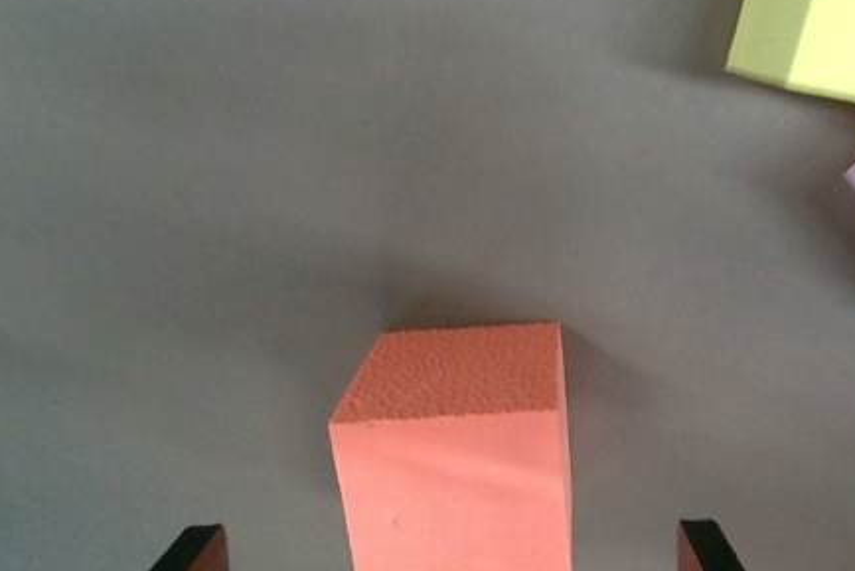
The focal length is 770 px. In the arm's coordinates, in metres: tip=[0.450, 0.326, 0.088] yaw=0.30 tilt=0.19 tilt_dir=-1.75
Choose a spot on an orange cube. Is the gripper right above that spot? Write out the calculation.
Orange cube: at (457, 467)
Spot straight below the gripper: (470, 464)
Gap right in the image ≈ -0.003 m
Gap up in the image ≈ -0.001 m
Image right, in the arm's axes = (cos(yaw), sin(yaw)) = (cos(0.30), sin(0.30)) = (0.955, 0.296)
Image up, in the arm's axes = (-sin(yaw), cos(yaw)) = (-0.296, 0.955)
Move = gap right · image right + gap up · image up = -0.003 · (0.955, 0.296) + (-0.001) · (-0.296, 0.955) = (-0.003, -0.002) m
Goal = tip + move = (0.450, 0.326) + (-0.003, -0.002) = (0.447, 0.324) m
Length of the move = √((-0.003)² + (-0.002)²) = 0.004 m
Lined up (within 0.02 m)? 0.004 < 0.02, so yes
